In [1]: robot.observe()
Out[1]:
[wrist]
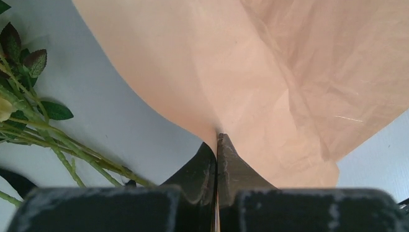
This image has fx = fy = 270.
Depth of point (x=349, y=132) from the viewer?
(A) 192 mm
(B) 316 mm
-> (B)
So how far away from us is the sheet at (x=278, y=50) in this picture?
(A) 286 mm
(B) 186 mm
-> (A)
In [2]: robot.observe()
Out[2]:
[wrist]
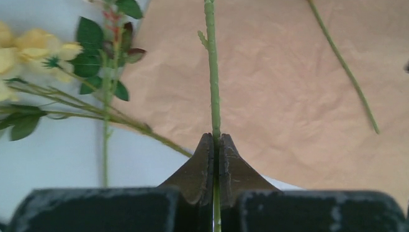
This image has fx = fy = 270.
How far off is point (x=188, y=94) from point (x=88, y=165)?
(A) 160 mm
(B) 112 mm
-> (A)
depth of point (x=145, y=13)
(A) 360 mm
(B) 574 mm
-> (A)
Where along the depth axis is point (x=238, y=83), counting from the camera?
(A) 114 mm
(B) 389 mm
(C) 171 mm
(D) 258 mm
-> (B)
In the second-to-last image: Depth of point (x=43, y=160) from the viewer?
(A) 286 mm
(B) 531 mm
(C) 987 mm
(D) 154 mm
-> (A)
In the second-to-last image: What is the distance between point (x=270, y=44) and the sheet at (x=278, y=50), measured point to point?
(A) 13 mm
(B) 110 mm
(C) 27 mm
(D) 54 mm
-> (A)
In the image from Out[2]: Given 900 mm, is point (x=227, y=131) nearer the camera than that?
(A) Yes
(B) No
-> (A)
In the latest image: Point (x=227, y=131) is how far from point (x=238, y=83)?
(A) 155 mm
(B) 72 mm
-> (B)
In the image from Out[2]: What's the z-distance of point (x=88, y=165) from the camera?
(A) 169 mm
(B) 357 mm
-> (B)
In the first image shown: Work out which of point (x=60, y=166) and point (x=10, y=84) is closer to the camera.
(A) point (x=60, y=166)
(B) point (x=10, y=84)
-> (B)
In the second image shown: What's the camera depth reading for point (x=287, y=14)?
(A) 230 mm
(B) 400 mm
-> (B)
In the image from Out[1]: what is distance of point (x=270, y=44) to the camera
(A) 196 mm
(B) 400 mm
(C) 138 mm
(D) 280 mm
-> (D)
